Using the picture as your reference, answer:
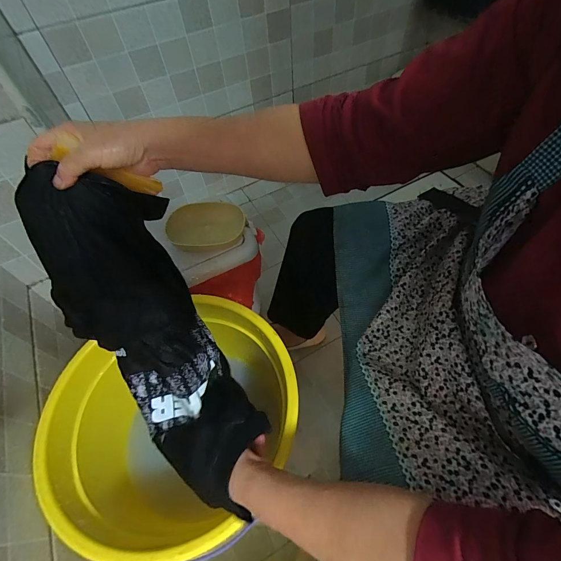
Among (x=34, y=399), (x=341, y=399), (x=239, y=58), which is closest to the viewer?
(x=34, y=399)

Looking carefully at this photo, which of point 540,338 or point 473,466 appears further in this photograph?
point 473,466

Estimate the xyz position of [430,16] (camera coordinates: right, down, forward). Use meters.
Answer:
(0.484, -0.850, 1.002)

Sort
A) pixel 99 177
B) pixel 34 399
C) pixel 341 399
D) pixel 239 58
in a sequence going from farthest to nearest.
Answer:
pixel 239 58 > pixel 341 399 > pixel 34 399 > pixel 99 177

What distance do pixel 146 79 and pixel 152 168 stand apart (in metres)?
0.644

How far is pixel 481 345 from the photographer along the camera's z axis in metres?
0.271

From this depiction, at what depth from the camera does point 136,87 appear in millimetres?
828

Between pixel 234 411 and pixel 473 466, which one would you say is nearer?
pixel 473 466

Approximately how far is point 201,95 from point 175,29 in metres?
0.162

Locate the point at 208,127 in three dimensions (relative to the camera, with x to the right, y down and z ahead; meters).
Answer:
(-0.076, -0.162, 0.337)

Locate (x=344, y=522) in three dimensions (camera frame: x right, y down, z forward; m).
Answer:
(0.053, 0.197, 0.274)

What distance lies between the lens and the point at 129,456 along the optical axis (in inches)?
23.57

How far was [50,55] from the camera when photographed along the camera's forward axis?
0.710m

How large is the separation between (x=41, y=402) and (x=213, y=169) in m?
0.488

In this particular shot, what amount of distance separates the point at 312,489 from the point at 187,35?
3.297 ft

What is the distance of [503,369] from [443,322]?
129 mm

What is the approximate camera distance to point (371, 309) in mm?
474

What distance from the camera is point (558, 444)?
224mm

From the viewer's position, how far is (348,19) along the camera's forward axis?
989mm

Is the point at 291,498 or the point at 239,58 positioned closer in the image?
the point at 291,498

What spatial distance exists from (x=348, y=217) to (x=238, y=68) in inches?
27.11

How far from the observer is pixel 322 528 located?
28.0cm

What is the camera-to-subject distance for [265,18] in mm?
848
